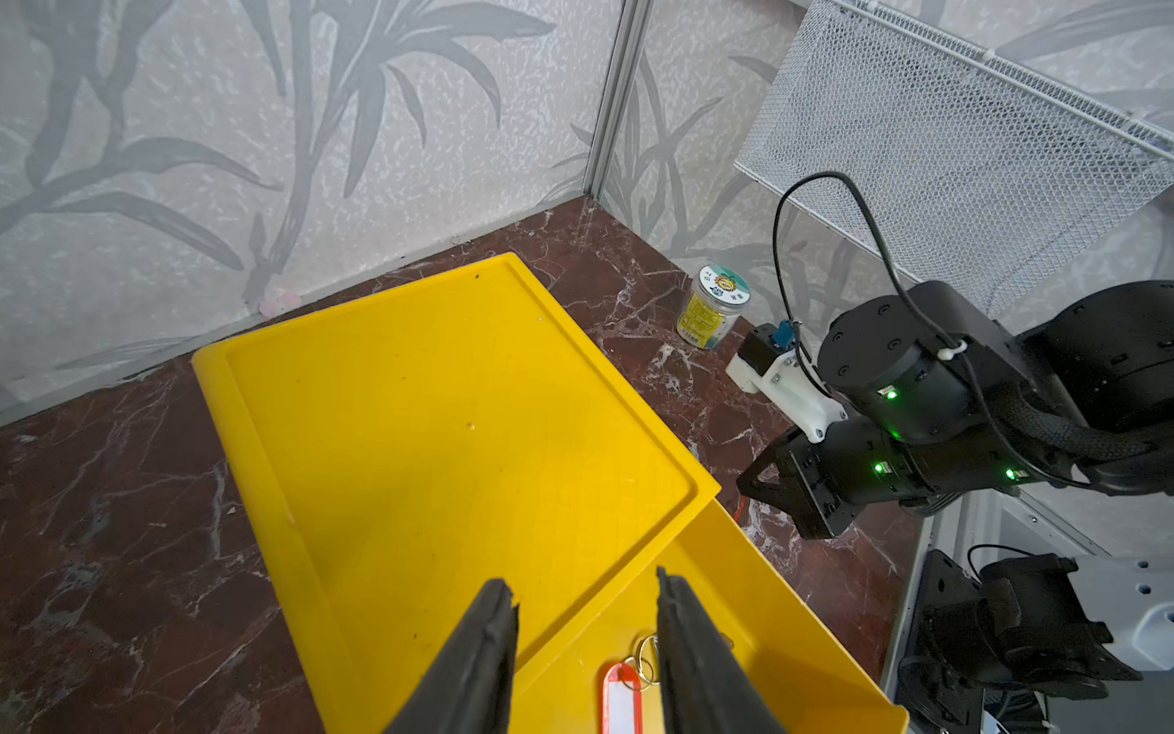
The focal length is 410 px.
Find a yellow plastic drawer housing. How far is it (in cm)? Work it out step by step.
Pixel: (446, 449)
Edges: (405, 285), (544, 669)
Apparent span = sqrt((544 - 405)^2 + (669 - 285)^2) = 408 px
Physical span ≈ 20.5 cm
Depth = focal length * physical span / apparent span = 410 * 20.5 / 408 = 20.6 cm
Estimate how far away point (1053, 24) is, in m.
0.414
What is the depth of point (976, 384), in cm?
19.9
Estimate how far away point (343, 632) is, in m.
0.150
